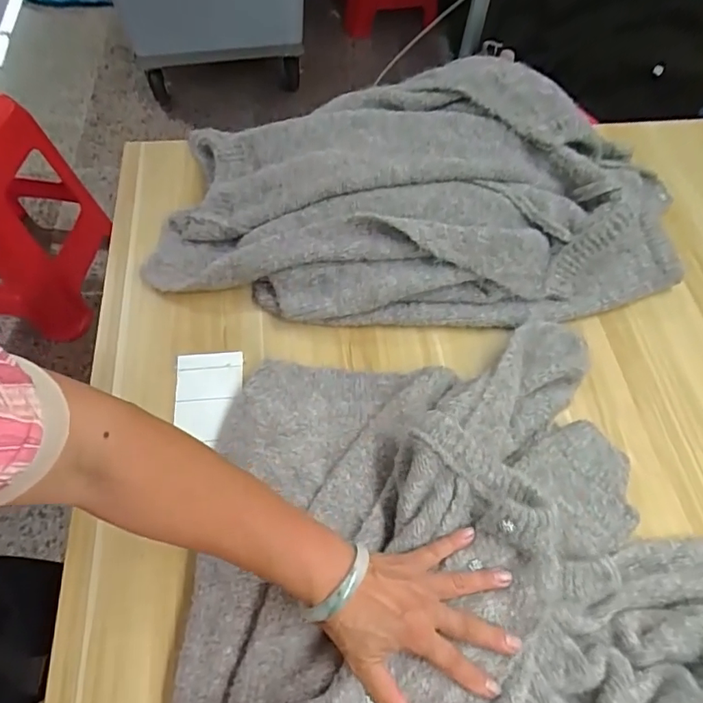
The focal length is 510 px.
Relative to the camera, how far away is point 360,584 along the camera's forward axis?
39.0 centimetres

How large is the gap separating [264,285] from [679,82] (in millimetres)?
1732

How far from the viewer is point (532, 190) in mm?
632

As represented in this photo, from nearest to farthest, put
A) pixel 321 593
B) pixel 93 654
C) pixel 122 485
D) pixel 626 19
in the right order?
1. pixel 122 485
2. pixel 321 593
3. pixel 93 654
4. pixel 626 19

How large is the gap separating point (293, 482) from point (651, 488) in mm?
387

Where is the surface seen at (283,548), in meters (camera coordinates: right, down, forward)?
(-0.049, 0.141, 0.363)

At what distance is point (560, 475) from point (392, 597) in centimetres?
22.3

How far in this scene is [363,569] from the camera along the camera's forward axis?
395 mm

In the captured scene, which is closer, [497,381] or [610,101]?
[497,381]

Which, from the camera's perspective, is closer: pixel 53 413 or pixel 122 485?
pixel 53 413

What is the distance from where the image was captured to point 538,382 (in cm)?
57.1

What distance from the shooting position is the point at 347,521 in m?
0.481

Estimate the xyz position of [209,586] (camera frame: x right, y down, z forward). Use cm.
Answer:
(-12.8, 21.1, 45.4)

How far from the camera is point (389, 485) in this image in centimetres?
49.3

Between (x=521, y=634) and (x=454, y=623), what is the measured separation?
0.065 m

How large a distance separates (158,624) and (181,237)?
453 mm

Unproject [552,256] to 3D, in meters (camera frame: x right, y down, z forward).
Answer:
(0.254, -0.120, 0.639)

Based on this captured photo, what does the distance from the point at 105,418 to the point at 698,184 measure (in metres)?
0.862

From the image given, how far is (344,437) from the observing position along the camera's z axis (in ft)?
1.745

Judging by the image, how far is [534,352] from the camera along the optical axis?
609 millimetres

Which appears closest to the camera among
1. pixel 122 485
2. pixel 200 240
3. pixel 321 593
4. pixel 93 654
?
pixel 122 485

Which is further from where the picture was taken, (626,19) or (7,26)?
(7,26)

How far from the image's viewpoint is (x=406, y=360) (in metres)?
0.623
